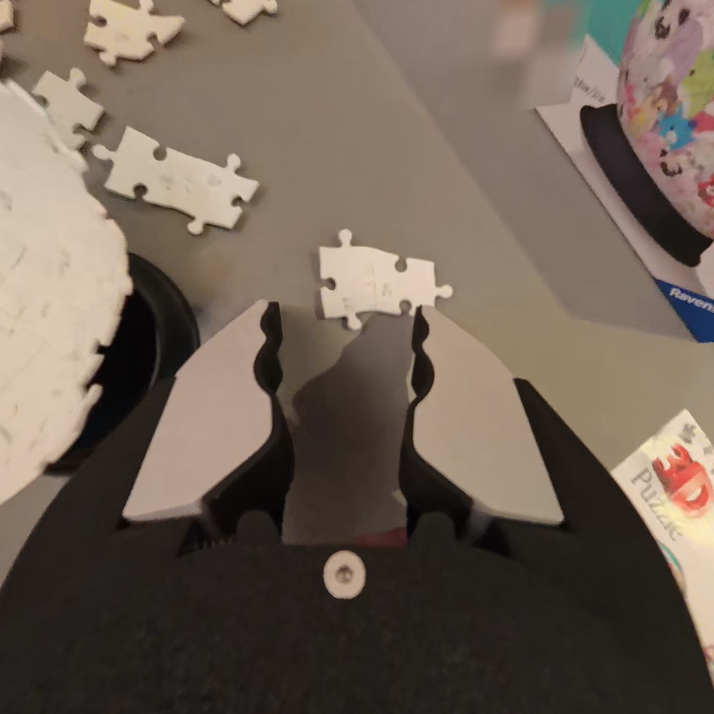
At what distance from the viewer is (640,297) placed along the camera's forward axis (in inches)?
6.61

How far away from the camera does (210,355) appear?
0.095 m

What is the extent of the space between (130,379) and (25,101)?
0.086 m

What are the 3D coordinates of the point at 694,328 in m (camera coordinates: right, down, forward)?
(0.159, -0.015, 0.167)

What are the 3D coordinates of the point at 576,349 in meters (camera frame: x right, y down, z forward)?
(0.101, -0.004, 0.163)

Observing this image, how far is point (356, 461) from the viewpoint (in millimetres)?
149

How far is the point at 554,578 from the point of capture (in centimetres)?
5.6

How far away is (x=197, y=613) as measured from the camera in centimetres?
4.7

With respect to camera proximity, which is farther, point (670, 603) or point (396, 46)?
point (396, 46)

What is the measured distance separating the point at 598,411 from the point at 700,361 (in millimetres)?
59

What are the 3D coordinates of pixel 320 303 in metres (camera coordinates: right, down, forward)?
(-0.016, -0.024, 0.149)

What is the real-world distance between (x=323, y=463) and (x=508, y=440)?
89 millimetres

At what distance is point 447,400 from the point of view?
85 millimetres

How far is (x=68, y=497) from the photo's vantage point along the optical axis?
62mm

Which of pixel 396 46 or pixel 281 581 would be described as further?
pixel 396 46

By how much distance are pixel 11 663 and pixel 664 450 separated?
8.71 inches

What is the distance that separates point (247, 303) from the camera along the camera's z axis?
14.5 cm

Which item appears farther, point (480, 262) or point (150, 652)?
point (480, 262)

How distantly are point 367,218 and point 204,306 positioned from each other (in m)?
0.081

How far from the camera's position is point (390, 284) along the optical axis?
0.500 ft
